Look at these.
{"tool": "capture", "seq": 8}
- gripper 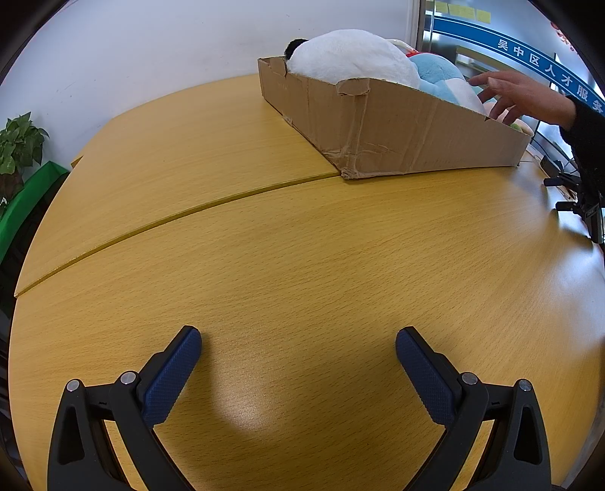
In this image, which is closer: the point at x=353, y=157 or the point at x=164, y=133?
the point at x=353, y=157

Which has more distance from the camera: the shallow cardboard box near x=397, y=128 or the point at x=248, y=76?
the point at x=248, y=76

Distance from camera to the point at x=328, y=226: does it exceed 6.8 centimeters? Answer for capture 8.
yep

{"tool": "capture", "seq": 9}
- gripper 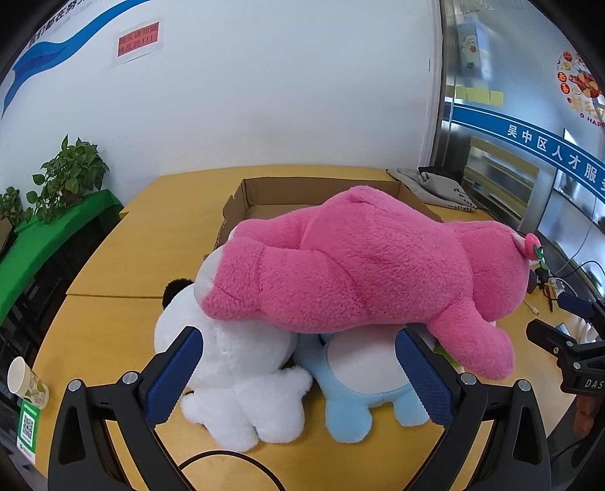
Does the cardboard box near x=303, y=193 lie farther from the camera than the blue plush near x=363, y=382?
yep

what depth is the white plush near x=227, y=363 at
17.7 centimeters

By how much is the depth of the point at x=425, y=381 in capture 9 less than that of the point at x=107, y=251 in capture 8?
6.8 centimeters

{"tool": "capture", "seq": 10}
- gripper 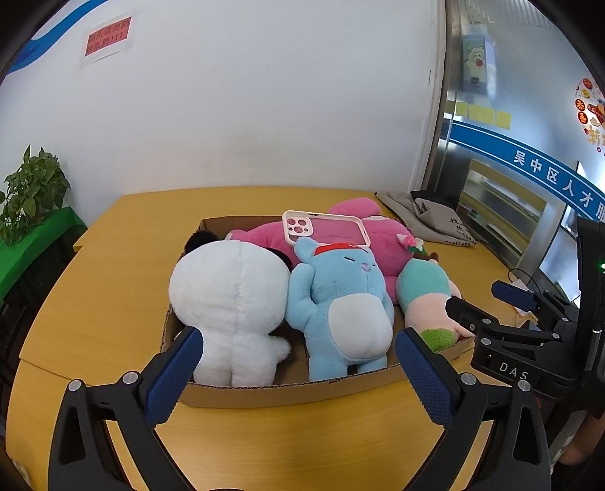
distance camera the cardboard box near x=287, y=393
20.7 centimeters

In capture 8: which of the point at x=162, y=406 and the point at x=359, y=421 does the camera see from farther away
the point at x=359, y=421

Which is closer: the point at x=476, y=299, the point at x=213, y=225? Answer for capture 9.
the point at x=476, y=299

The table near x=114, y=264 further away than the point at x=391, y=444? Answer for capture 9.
yep

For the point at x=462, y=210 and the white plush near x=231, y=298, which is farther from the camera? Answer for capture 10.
the point at x=462, y=210

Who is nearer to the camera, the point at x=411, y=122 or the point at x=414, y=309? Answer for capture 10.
the point at x=414, y=309

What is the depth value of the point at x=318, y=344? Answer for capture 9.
25.4 centimeters

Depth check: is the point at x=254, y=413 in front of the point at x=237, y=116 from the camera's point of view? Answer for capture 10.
yep

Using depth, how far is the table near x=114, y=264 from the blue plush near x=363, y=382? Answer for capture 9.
52.4 centimeters

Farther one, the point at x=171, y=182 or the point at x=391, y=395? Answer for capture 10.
the point at x=171, y=182

